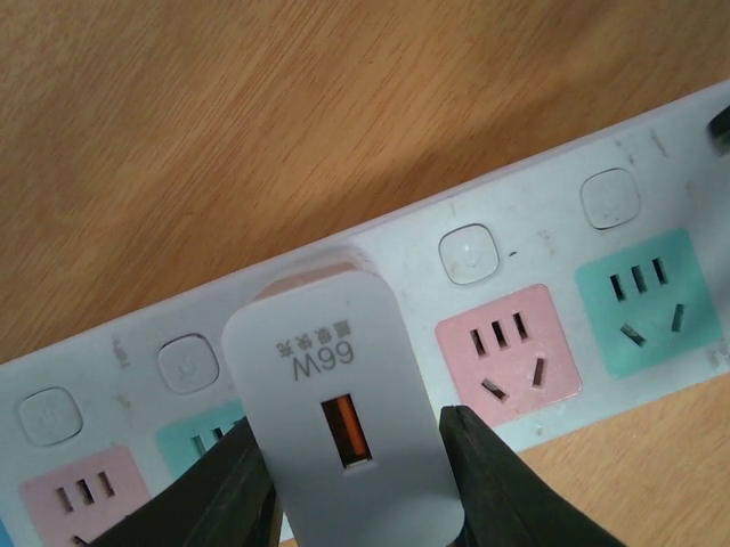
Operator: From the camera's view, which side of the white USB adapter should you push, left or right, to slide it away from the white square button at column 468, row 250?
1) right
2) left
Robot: 1
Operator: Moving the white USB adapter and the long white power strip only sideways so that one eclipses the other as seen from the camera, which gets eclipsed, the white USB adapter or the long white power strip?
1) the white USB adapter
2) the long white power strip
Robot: 2
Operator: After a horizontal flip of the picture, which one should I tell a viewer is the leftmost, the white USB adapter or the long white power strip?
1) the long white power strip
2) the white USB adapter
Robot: 1
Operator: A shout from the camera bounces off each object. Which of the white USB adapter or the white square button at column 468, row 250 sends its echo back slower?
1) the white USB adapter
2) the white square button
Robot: 2
